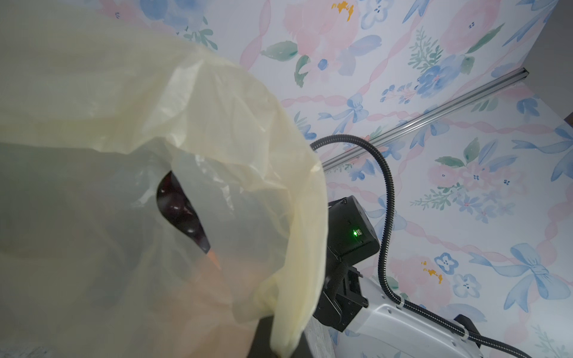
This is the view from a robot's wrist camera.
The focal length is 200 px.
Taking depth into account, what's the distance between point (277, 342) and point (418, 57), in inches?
roughly 30.8 in
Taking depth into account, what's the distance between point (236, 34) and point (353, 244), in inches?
roughly 17.7 in
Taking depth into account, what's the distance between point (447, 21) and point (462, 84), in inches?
roughly 12.6 in
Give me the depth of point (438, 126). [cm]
roughly 83.0 cm
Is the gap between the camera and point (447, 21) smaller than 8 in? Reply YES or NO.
NO
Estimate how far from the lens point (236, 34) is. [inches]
roughly 16.8 in
